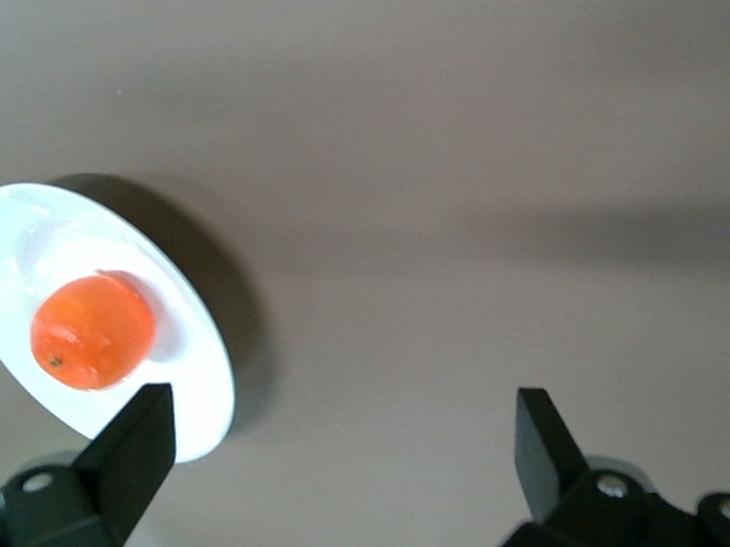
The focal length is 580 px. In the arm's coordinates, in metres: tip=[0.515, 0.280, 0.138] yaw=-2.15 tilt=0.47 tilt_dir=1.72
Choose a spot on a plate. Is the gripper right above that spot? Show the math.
Plate: pixel (29, 238)
Spot straight below the gripper: (465, 198)
Gap right in the picture ≈ -0.306 m
Gap up in the picture ≈ -0.073 m
Picture right, in the arm's axes = (cos(yaw), sin(yaw)) = (cos(-2.15), sin(-2.15)) = (-0.547, -0.837)
Picture up, in the arm's axes = (-sin(yaw), cos(yaw)) = (0.837, -0.547)
Move = gap right · picture right + gap up · picture up = -0.306 · (-0.547, -0.837) + (-0.073) · (0.837, -0.547) = (0.106, 0.296) m
Target = tip + move = (0.515, 0.280) + (0.106, 0.296) = (0.621, 0.576) m
Length of the move = √(0.106² + 0.296²) = 0.314 m
Lined up (within 0.02 m)? 0.314 ≥ 0.02, so no
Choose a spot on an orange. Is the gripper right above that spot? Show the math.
Orange: pixel (92, 329)
Spot straight below the gripper: (465, 198)
Gap right in the picture ≈ -0.222 m
Gap up in the picture ≈ -0.105 m
Picture right, in the arm's axes = (cos(yaw), sin(yaw)) = (cos(-2.15), sin(-2.15)) = (-0.547, -0.837)
Picture up, in the arm's axes = (-sin(yaw), cos(yaw)) = (0.837, -0.547)
Move = gap right · picture right + gap up · picture up = -0.222 · (-0.547, -0.837) + (-0.105) · (0.837, -0.547) = (0.034, 0.243) m
Target = tip + move = (0.515, 0.280) + (0.034, 0.243) = (0.549, 0.523) m
Length of the move = √(0.034² + 0.243²) = 0.245 m
Lined up (within 0.02 m)? 0.245 ≥ 0.02, so no
